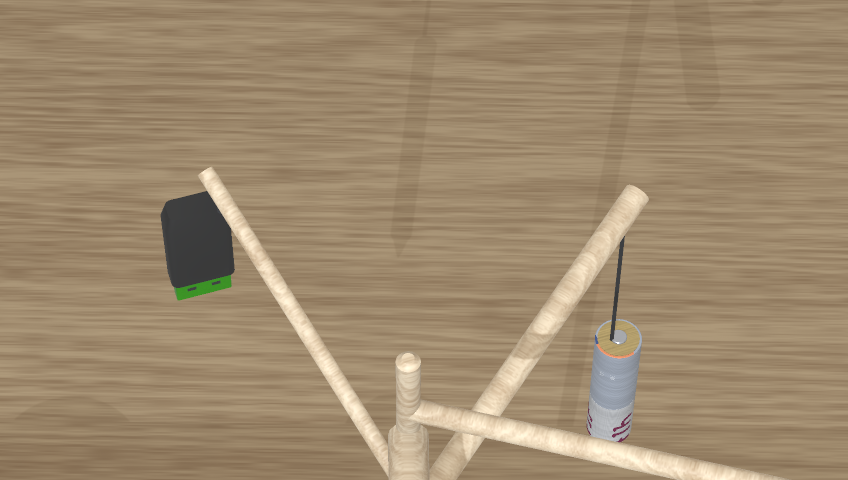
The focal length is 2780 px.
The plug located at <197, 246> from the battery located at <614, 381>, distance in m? 0.20m.
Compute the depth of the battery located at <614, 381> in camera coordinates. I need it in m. 1.09m.
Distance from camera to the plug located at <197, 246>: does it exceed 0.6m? Yes.
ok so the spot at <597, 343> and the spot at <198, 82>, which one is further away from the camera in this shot The spot at <198, 82>.
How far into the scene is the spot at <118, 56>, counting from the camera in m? 2.37m.
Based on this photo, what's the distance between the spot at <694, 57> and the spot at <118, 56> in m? 0.49m.
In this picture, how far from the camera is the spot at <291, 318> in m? 0.95m.
